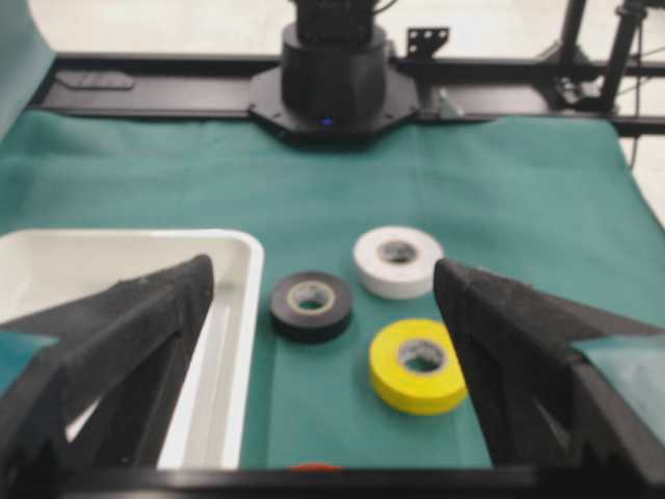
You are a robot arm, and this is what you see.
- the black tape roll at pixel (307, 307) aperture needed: 6 cm
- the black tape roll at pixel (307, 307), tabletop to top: 2 cm
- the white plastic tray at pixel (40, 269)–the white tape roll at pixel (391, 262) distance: 30 cm
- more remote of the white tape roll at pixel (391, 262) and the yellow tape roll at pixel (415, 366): the white tape roll
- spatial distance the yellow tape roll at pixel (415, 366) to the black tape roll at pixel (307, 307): 10 cm
